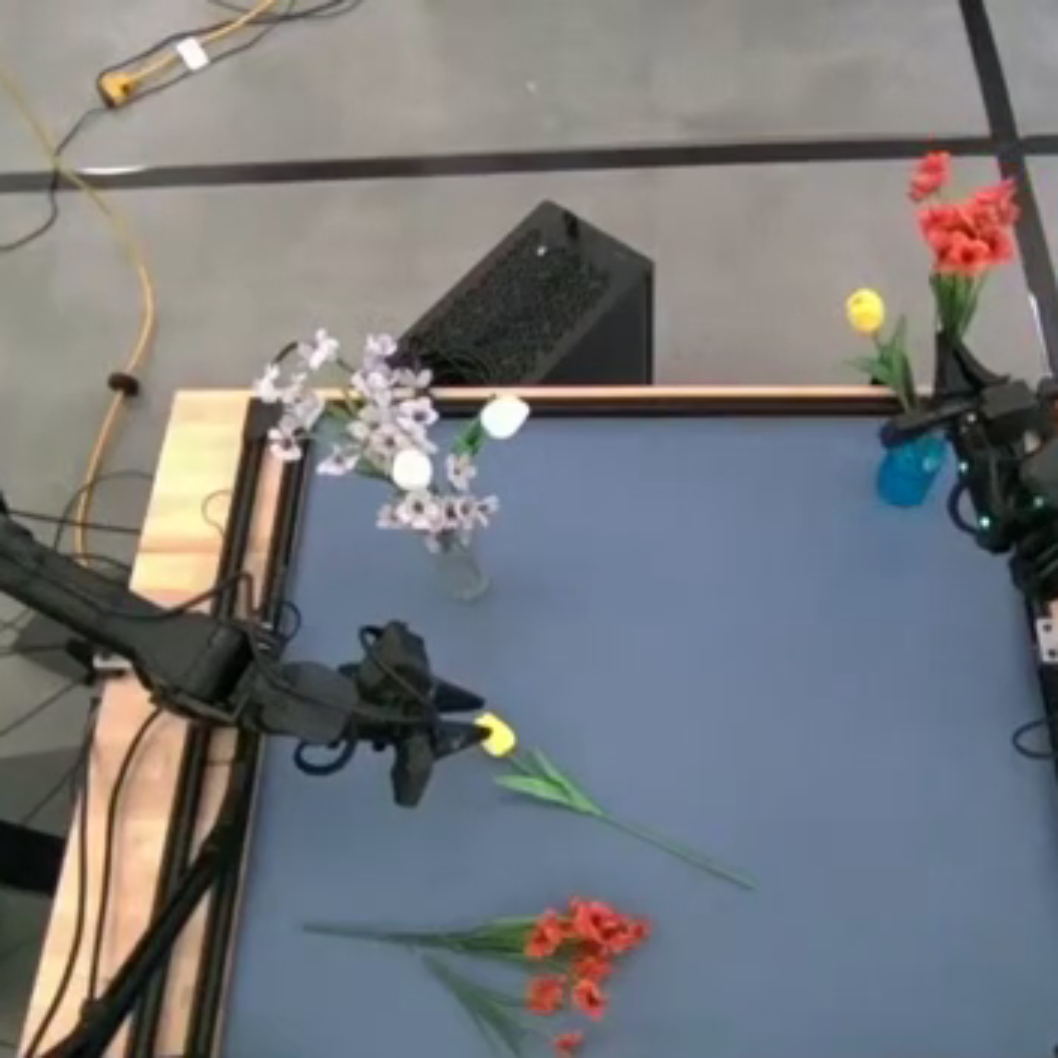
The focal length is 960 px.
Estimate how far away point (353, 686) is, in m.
0.836
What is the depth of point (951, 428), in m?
0.934
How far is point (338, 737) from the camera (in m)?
0.834
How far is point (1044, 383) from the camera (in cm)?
92.0
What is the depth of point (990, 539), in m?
0.926
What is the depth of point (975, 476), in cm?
91.6
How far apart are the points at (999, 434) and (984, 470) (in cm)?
4.0
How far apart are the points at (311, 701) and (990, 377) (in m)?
0.683
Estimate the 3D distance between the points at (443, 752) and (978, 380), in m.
0.622
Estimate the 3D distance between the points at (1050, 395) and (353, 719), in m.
0.713
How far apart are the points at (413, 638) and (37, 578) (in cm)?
29.1
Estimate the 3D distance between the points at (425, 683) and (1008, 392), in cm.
59.9
